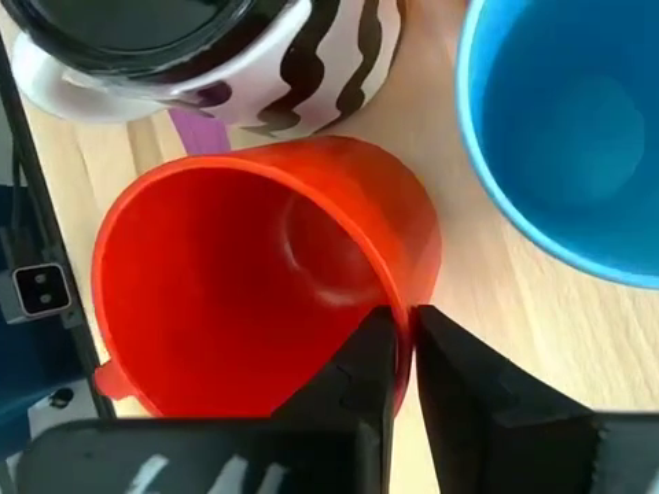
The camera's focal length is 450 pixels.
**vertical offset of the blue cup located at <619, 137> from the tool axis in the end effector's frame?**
up 35 millimeters

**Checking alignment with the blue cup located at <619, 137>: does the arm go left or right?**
right

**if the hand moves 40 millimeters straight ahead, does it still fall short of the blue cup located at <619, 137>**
yes

